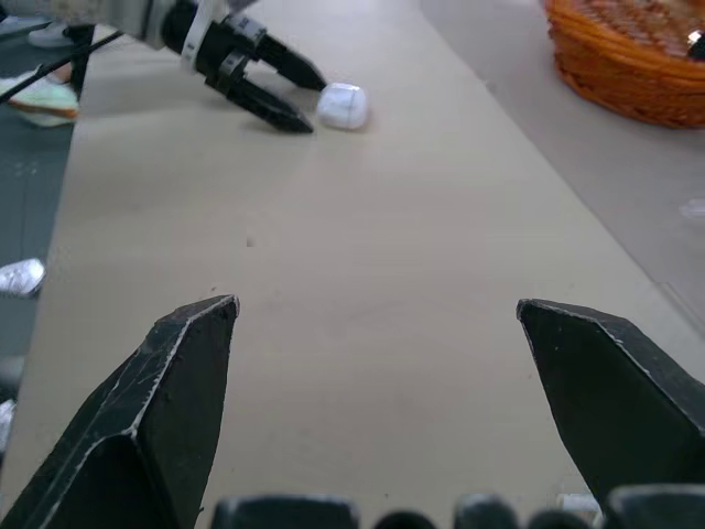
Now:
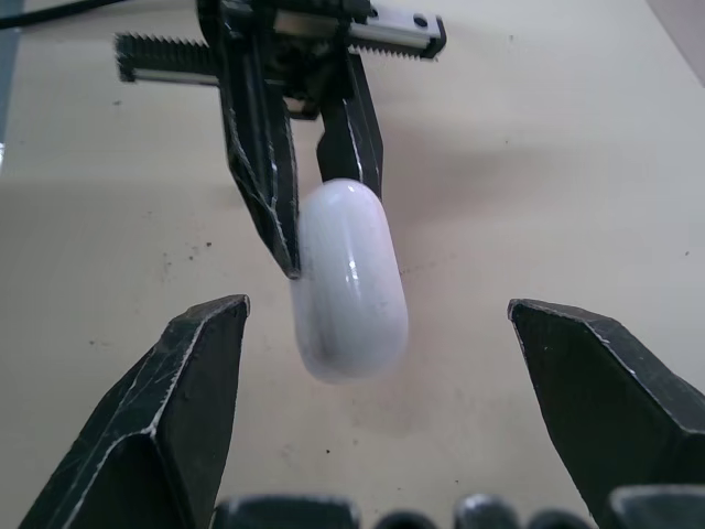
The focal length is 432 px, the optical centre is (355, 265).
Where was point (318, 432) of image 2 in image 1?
[291, 427]
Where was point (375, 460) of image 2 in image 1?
[335, 447]
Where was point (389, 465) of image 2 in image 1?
[346, 450]
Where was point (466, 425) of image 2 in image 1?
[403, 416]
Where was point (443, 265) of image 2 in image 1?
[381, 307]
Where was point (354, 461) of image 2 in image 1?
[319, 448]
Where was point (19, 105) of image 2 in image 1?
[67, 214]
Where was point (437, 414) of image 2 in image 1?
[381, 410]
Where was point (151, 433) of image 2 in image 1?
on the gripper
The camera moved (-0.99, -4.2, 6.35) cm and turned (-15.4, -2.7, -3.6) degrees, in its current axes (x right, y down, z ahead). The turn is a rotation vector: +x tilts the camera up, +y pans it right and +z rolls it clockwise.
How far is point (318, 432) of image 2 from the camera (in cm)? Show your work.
Match in image 1: (291, 427)
Lens distortion: small
With the camera's turn undone = (291, 427) rotated by (15.4, 2.7, 3.6) degrees = (309, 300)
Disparity in y = 300 - 432 = -132 px
Pixels from centre = 300 - 265 = 35 px
Depth = (focal length * move down - pixels from centre * move ahead) / disparity = (432 * (-4.2) - 35 * 6.35) / (-132) = (-1814.4 - 222.25) / (-132) = -2036.65 / (-132) = 15.4 cm
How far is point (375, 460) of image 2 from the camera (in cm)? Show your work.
Match in image 1: (335, 447)
Lens distortion: small
With the camera's turn undone = (335, 447) rotated by (15.4, 2.7, 3.6) degrees = (349, 320)
Disparity in y = 320 - 460 = -140 px
Pixels from centre = 320 - 265 = 55 px
Depth = (focal length * move down - pixels from centre * move ahead) / disparity = (432 * (-4.2) - 55 * 6.35) / (-140) = (-1814.4 - 349.25) / (-140) = -2163.65 / (-140) = 15.5 cm
